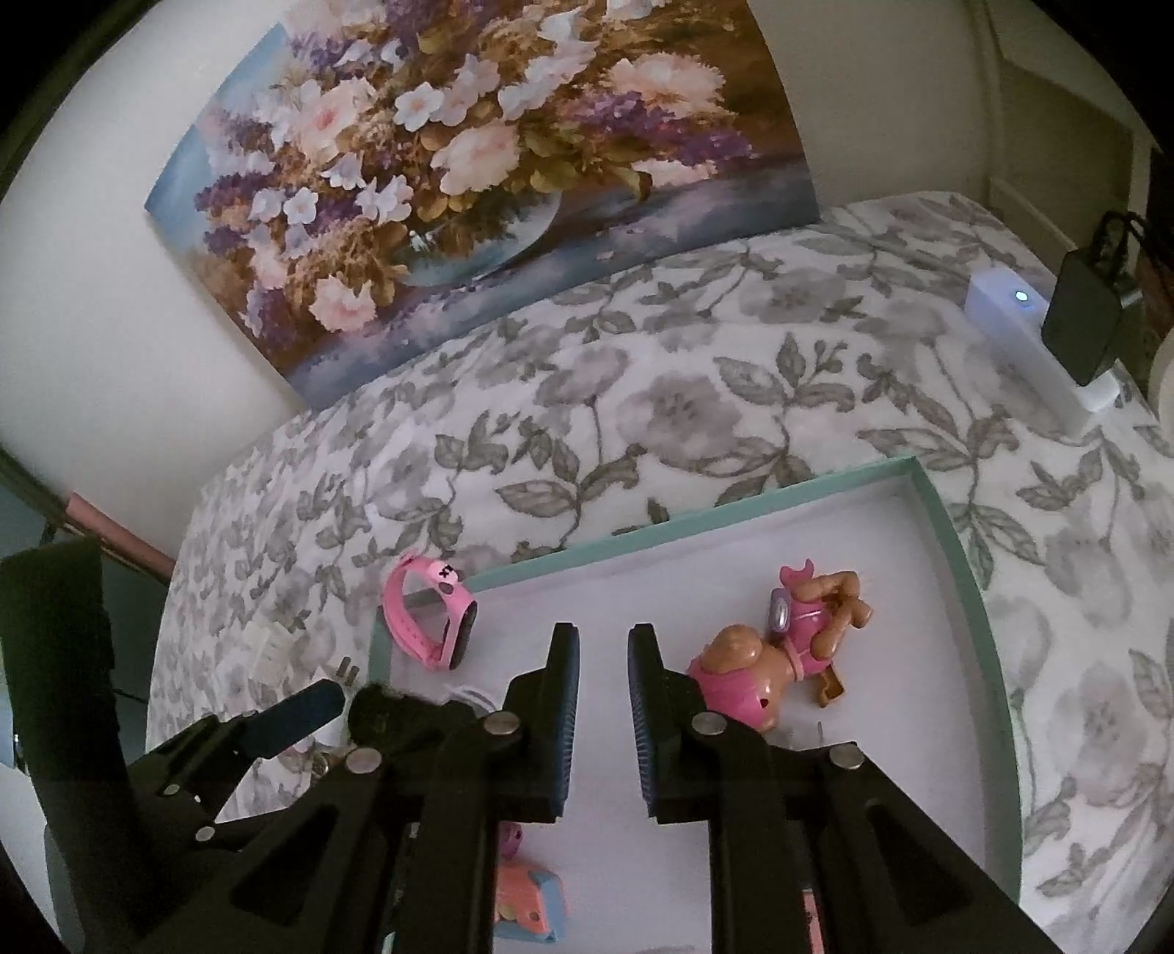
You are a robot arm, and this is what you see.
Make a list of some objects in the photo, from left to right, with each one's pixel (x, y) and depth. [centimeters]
white power strip: [274, 642]; 29.2 cm
pink wristband: [461, 608]; 20.8 cm
pink toy doll: [744, 676]; 14.0 cm
white tray with green rim: [925, 698]; 13.4 cm

